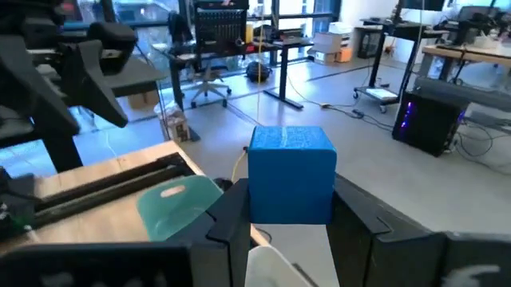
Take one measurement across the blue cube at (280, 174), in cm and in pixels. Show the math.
True span ≈ 3.0 cm
Opposite edges: (248, 174), (334, 174)
Span in pixels = 334 − 248 = 86 px
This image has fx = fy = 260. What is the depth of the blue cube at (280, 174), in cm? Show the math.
Distance = focal length × true span / span in pixels = 260 × 3.0 / 86 = 9.1 cm
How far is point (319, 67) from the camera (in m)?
4.888
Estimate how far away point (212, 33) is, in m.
2.188
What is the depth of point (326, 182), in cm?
9.0
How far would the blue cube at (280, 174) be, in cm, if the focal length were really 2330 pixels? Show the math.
Distance = focal length × true span / span in pixels = 2330 × 3.0 / 86 = 81.3 cm
